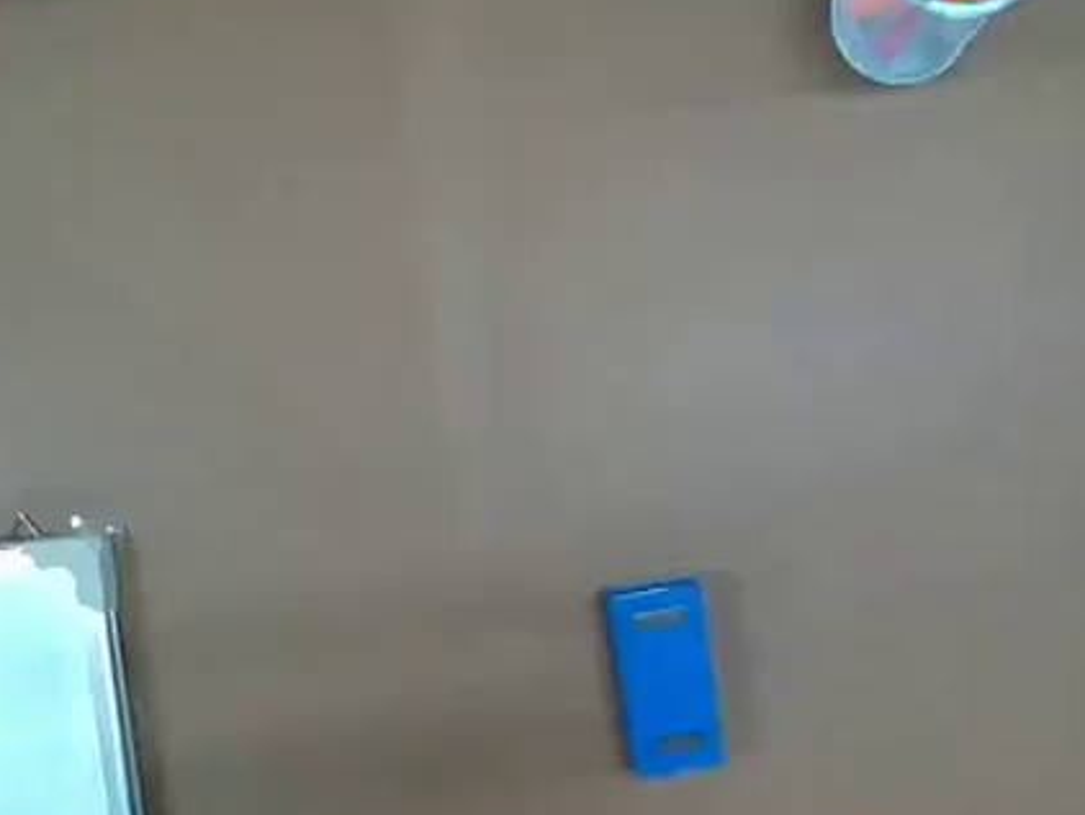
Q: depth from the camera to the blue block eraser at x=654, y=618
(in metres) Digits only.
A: 0.555
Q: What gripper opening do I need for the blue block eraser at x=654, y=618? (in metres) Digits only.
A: 0.055
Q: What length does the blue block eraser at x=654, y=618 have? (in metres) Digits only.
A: 0.108
